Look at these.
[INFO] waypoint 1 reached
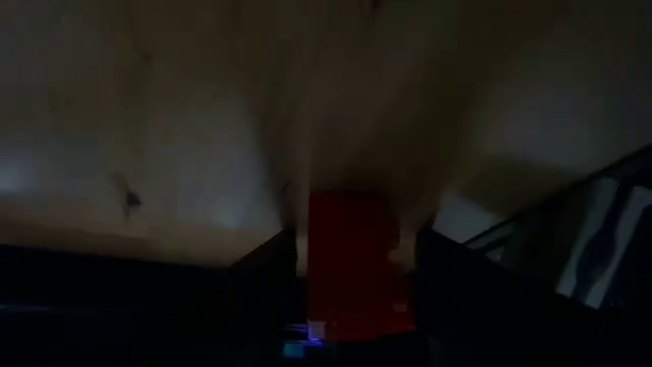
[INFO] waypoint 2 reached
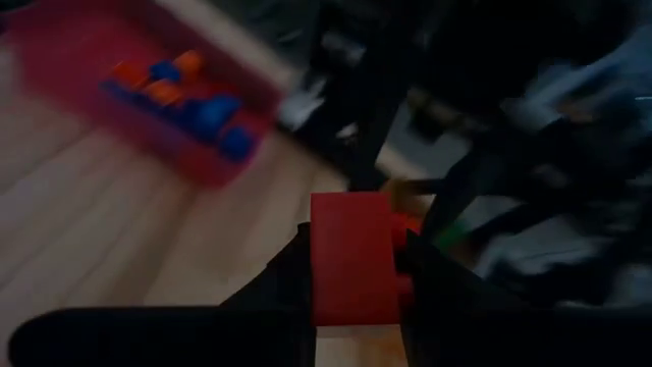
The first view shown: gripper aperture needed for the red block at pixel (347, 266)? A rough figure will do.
22 mm
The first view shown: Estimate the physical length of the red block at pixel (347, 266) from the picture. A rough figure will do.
37 mm
